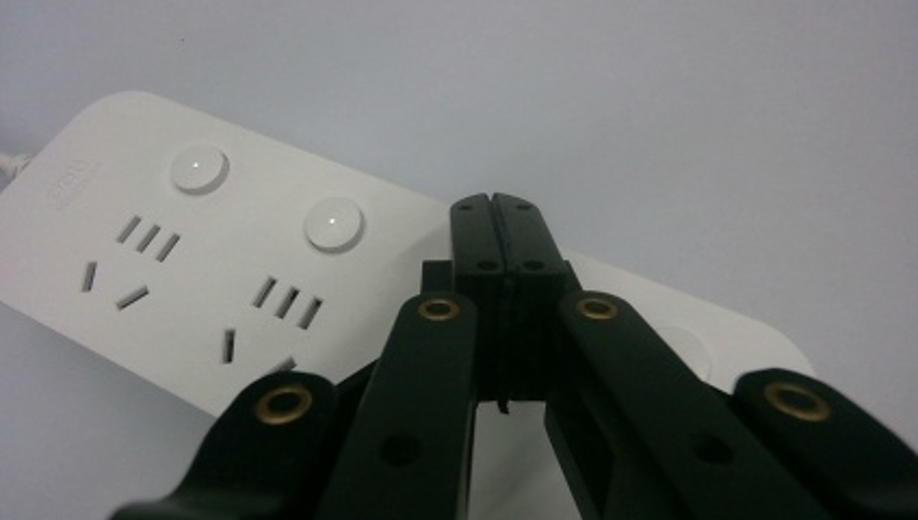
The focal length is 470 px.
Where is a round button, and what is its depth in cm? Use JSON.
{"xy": [200, 165], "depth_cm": 12.3}
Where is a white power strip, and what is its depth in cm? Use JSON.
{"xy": [211, 254], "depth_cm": 11.4}
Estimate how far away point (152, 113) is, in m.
0.133
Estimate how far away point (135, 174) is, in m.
0.125
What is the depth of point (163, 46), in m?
0.189
